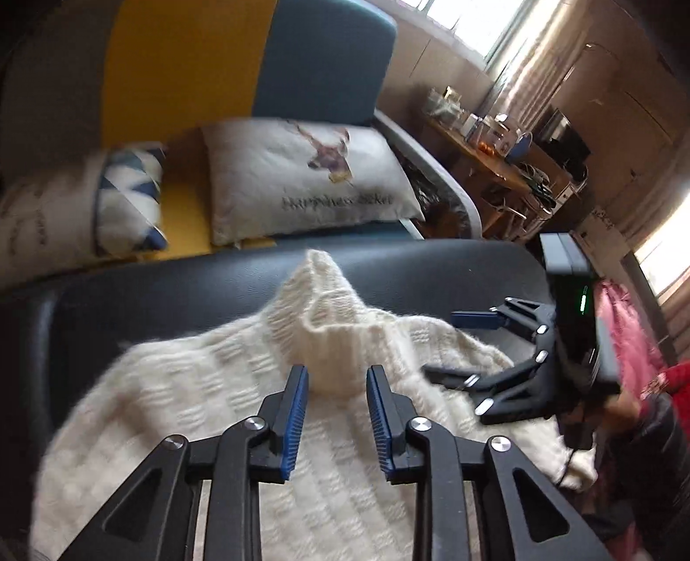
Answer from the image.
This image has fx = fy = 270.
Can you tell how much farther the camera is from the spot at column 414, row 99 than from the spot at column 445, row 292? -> 69.4 centimeters
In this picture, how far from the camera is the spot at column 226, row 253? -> 24.2 centimeters
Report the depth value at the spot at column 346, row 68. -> 58.0 centimeters
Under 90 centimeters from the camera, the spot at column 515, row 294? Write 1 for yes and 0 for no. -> 1
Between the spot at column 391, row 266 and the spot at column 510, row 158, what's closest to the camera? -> the spot at column 391, row 266
